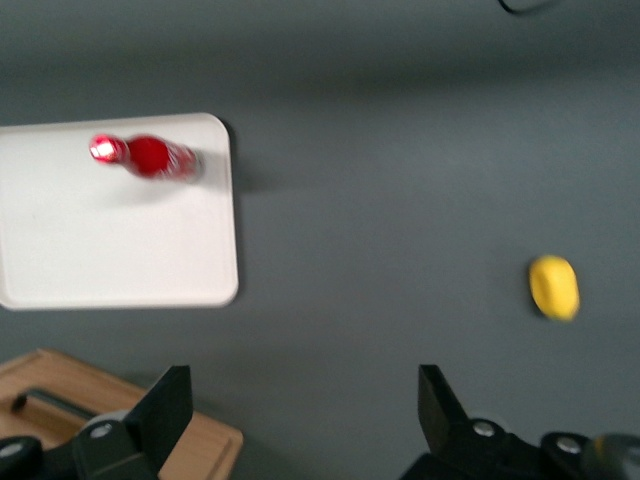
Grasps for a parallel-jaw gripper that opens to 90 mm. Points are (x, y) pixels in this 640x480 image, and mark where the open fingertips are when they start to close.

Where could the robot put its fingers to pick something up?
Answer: [[544, 317], [557, 253]]

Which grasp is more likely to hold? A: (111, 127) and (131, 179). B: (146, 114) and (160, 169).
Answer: A

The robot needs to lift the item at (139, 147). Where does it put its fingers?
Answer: [[128, 188], [132, 120]]

